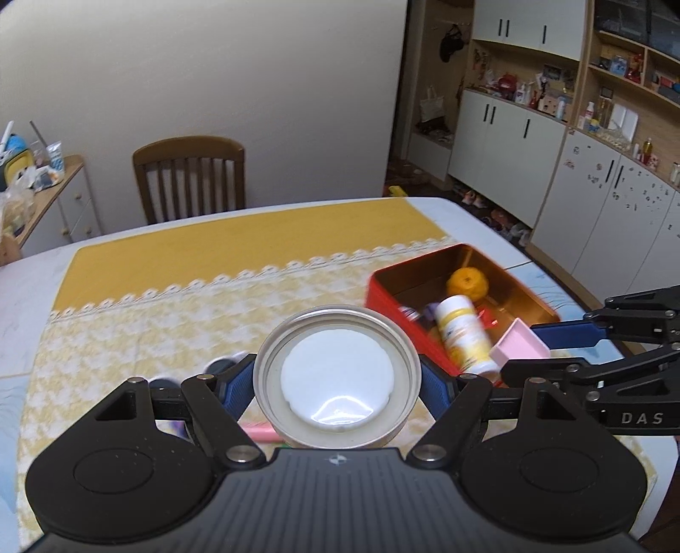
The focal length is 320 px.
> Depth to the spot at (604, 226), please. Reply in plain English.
In camera coordinates, the spot at (604, 226) has a depth of 55.0 inches.
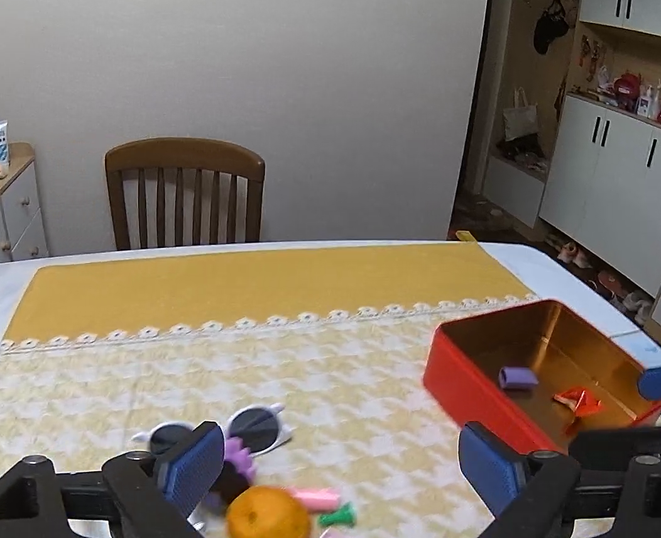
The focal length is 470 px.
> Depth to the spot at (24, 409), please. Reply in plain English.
In camera coordinates, the spot at (24, 409) has a depth of 14.0 inches.
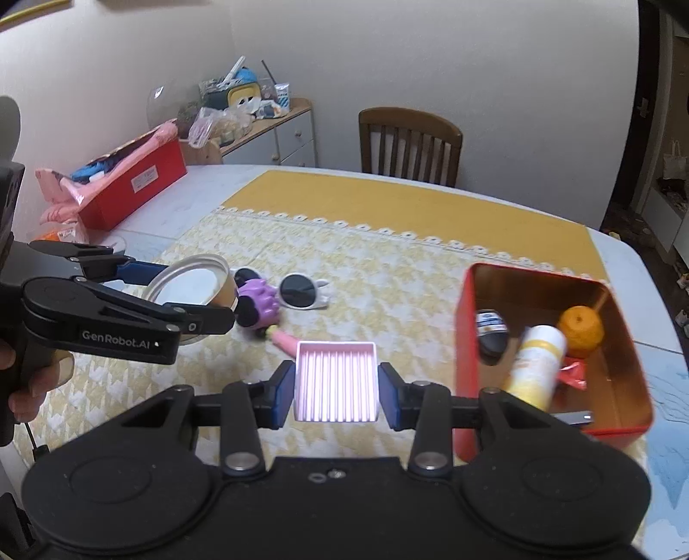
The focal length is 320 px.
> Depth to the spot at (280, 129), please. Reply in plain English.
In camera coordinates, the spot at (280, 129) has a depth of 39.5 inches.
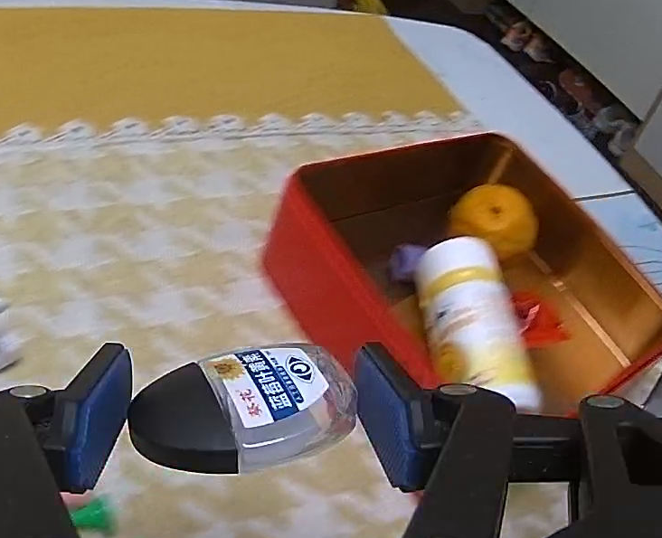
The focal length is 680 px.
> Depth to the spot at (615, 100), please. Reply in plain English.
In camera coordinates, the spot at (615, 100) has a depth of 89.4 inches.
